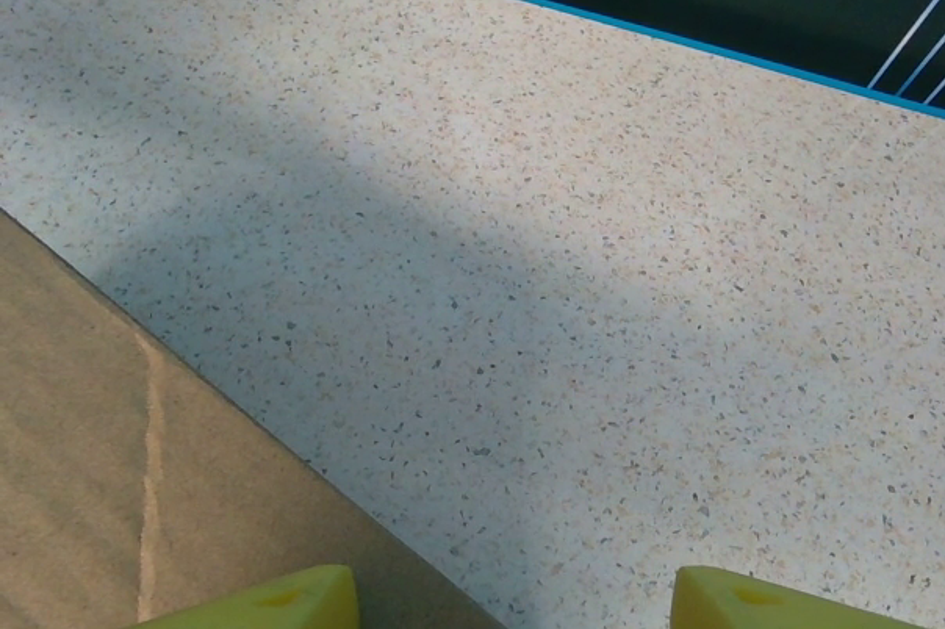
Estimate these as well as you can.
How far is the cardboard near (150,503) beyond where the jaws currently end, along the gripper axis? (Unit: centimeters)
I'd say 1.4 centimeters.
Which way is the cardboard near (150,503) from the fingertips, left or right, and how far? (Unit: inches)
Something like 2.4 inches to the left.
